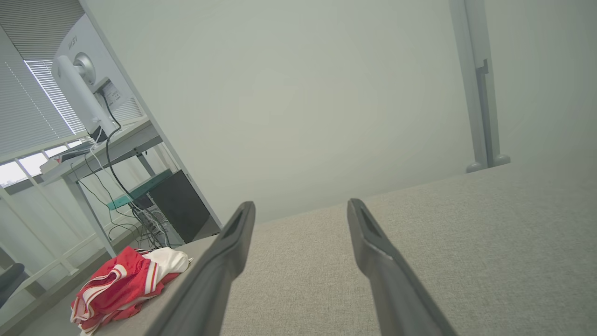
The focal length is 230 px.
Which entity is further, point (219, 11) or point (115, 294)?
point (219, 11)

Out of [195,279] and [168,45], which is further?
[168,45]

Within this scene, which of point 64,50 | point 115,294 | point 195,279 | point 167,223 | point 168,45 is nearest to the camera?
point 195,279

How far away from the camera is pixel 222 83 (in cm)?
72.5

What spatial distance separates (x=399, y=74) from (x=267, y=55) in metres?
0.367

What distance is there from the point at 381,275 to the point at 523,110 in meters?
0.761

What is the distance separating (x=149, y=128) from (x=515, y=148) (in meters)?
1.271

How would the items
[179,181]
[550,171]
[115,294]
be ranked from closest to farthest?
[550,171], [115,294], [179,181]

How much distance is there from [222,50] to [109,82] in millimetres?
780

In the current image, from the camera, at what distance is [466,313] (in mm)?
199

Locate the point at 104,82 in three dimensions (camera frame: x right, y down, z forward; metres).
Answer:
(-0.904, -0.495, 1.052)

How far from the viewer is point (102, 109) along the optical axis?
105.6 centimetres

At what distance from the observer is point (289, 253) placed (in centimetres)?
38.8

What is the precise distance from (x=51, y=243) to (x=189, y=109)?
2334 millimetres

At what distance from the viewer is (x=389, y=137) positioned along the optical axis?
2.212ft

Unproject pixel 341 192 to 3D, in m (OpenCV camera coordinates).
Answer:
(0.151, 0.016, 0.796)

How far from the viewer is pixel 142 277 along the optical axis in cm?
42.4

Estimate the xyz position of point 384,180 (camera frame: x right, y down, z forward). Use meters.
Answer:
(0.276, -0.022, 0.738)

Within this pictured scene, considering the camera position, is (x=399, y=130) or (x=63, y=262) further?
(x=63, y=262)

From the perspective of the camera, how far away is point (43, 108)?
2192 mm

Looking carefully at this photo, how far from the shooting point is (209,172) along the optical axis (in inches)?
35.62

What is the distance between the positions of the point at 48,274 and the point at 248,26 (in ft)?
8.848

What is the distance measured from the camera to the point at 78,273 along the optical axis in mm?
2004
